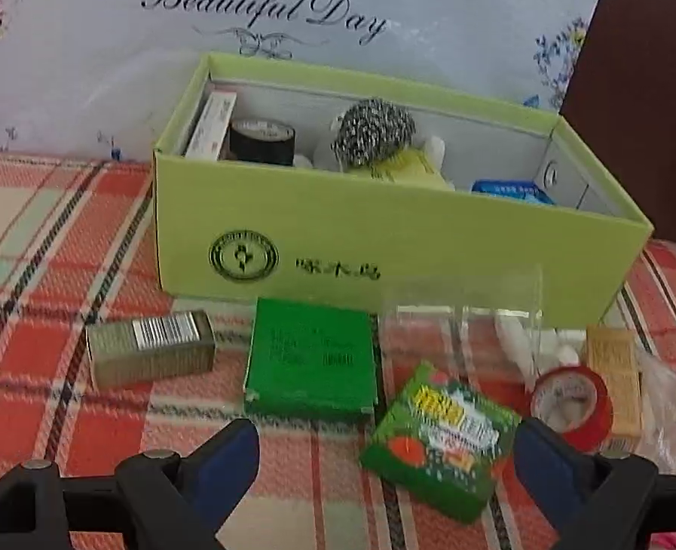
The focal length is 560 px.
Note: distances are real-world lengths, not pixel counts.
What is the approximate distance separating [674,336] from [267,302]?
0.299 metres

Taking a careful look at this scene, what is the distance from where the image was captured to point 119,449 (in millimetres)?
227

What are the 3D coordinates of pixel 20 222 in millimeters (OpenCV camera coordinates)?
(-209, -35, 325)

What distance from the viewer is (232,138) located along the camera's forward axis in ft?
1.137

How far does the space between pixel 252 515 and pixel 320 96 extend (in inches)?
11.33

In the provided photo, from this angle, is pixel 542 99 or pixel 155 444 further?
pixel 542 99

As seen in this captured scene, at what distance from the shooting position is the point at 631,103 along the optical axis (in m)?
0.410

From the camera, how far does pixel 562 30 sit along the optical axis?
0.372 m

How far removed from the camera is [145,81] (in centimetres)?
38.1

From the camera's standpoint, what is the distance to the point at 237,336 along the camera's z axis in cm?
29.1

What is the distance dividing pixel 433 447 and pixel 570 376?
0.087 metres

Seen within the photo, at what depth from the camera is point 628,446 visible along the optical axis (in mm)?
255

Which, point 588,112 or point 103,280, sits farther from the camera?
point 588,112

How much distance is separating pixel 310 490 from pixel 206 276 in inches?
4.95

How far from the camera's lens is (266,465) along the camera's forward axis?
0.777 feet

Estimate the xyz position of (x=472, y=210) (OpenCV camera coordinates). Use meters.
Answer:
(0.067, -0.032, 0.275)

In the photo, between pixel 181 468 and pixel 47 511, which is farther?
pixel 181 468

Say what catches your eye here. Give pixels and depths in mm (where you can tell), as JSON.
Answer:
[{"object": "green printed packet", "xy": [443, 441], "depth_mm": 241}, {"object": "lime-green open box", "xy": [394, 234], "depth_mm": 284}, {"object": "grey staple box", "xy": [151, 348], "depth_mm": 245}, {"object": "flat green box", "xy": [313, 358], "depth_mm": 265}, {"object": "red tape roll", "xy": [573, 405], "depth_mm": 257}, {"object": "tan box", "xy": [614, 377]}]
